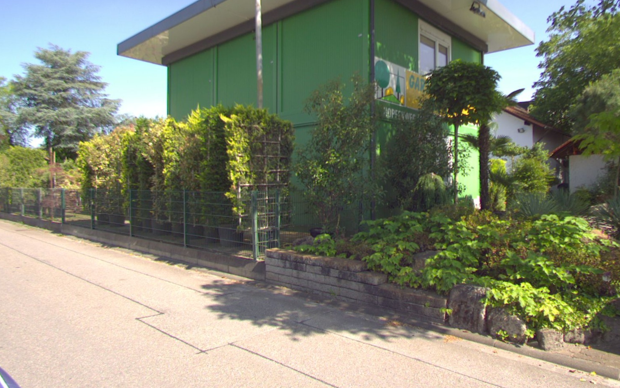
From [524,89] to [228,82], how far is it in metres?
8.07

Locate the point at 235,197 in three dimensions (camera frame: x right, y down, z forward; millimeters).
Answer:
(-1220, 55, 7026)

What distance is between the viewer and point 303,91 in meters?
10.3

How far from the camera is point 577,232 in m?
4.86

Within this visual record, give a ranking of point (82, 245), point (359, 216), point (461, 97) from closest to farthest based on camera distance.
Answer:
point (359, 216) < point (461, 97) < point (82, 245)

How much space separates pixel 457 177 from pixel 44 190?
13.5m

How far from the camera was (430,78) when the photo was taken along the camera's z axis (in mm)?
10758

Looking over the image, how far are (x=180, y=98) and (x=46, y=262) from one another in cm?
739

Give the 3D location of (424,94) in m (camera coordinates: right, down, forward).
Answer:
(2.95, -2.47, 10.55)

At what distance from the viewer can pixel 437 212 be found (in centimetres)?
677

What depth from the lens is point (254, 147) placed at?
23.8 feet

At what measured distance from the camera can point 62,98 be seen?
49.5 meters

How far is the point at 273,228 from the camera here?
756 centimetres

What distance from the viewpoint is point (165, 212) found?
9515 mm

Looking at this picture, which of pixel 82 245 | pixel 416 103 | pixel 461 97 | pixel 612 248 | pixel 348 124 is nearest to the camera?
pixel 612 248

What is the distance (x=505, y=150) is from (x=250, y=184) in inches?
263

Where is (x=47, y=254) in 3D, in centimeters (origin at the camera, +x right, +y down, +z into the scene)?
(-583, 129, 988)

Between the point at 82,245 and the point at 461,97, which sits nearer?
the point at 461,97

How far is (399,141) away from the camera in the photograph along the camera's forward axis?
371 inches

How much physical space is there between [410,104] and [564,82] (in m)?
19.8

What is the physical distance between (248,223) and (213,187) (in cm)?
119

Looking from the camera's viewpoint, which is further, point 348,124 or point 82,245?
point 82,245

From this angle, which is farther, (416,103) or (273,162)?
(416,103)
